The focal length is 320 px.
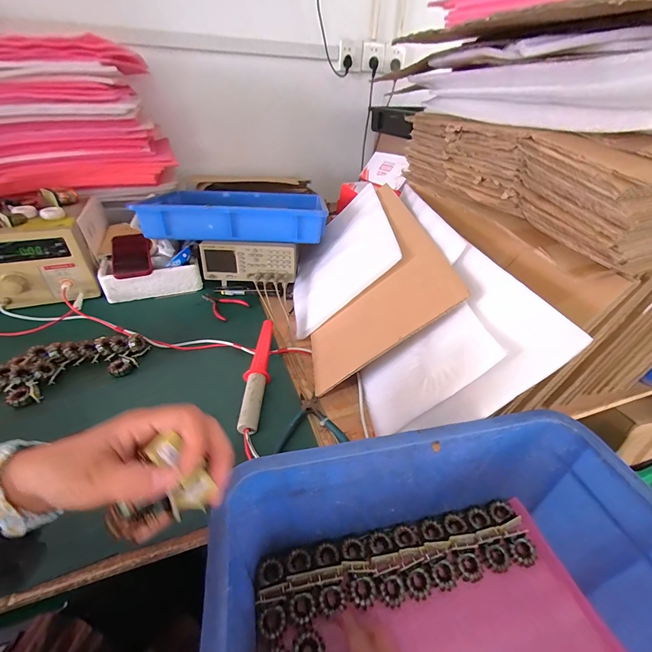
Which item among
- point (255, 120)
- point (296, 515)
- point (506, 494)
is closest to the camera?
point (296, 515)

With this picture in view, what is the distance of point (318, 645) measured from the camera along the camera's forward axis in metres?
0.341

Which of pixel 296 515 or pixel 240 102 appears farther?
pixel 240 102

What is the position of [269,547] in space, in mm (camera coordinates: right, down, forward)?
(-70, 275, 399)

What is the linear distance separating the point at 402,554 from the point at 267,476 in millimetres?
225

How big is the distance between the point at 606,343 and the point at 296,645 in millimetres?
556

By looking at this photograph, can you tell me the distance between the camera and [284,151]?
1361 mm

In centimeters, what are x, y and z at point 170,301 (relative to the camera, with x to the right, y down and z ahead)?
(-36.4, -5.6, 75.5)

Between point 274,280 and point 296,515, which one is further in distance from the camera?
point 274,280

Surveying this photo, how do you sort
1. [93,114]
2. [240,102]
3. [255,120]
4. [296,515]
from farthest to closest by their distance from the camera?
1. [255,120]
2. [240,102]
3. [93,114]
4. [296,515]

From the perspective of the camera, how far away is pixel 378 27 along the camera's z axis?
1051 millimetres

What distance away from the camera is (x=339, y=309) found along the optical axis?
609 mm

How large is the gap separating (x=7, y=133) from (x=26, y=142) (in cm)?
3.4

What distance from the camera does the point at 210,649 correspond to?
0.210 m

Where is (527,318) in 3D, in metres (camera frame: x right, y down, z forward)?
(0.242, -0.009, 0.387)

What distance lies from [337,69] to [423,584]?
52.49 inches

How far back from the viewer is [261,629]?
0.347m

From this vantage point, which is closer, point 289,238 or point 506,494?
point 506,494

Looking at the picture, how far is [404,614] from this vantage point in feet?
1.216

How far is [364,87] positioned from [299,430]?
4.124ft

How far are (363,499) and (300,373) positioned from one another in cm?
25.0

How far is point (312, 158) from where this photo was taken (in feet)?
4.894

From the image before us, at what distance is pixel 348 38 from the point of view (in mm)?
1012
